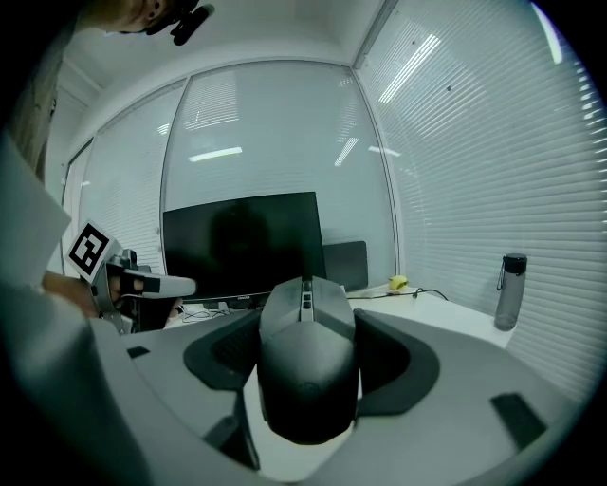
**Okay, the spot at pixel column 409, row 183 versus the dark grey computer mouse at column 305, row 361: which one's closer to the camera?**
the dark grey computer mouse at column 305, row 361

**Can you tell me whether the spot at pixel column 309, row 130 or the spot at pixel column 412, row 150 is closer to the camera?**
the spot at pixel column 412, row 150

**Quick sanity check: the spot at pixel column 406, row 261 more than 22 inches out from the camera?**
yes

